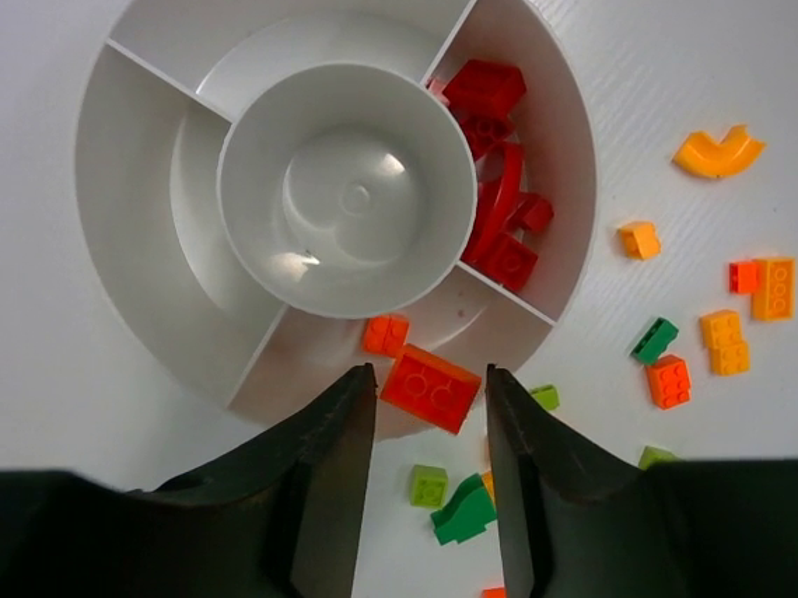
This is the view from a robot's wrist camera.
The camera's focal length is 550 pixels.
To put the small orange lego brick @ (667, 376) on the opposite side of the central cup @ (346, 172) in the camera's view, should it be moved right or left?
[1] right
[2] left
[2]
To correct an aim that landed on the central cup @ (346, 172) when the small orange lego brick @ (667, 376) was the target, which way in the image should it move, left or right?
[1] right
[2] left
[1]
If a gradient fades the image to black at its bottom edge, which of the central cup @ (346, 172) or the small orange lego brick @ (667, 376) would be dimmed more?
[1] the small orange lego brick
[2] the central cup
[1]
